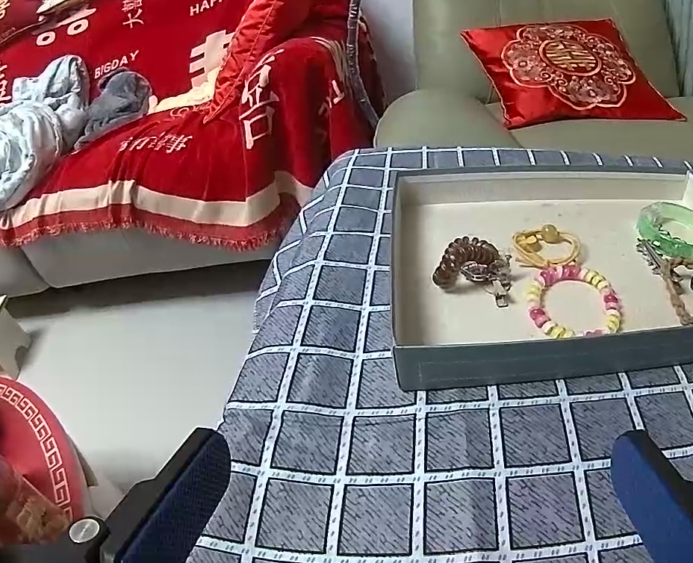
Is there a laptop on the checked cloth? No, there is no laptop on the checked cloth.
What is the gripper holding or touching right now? The gripper doesn't appear to be holding anything; its jaws are open.
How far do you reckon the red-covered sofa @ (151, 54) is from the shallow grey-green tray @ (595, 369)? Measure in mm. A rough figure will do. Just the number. 1592
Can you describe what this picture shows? An open gripper is over a grey checked cloth with a shallow box of bracelets and hair ties on it, with a red-covered sofa and a green seat with a red cushion behind.
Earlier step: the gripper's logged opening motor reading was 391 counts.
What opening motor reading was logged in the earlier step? The logged reading was 391 counts.
